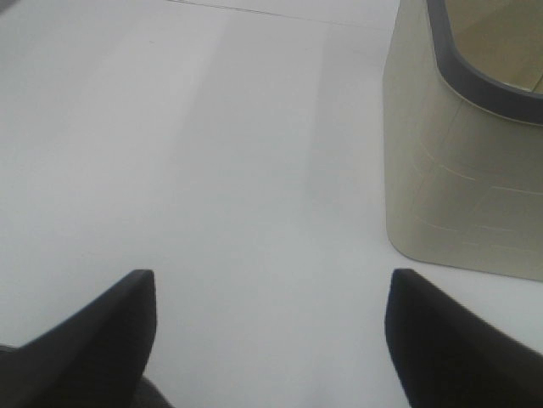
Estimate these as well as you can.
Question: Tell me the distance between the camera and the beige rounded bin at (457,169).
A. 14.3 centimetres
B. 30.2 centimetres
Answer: B

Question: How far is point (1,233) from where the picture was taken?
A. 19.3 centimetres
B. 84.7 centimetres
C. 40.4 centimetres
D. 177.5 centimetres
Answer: C

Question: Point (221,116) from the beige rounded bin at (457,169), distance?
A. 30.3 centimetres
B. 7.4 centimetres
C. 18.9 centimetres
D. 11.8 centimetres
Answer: A

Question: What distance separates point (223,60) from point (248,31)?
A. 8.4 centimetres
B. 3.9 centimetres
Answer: A

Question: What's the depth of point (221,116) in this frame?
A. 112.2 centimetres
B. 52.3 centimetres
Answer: B

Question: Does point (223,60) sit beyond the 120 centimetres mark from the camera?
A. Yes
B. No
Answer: B

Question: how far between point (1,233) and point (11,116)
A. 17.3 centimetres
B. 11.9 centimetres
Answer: A

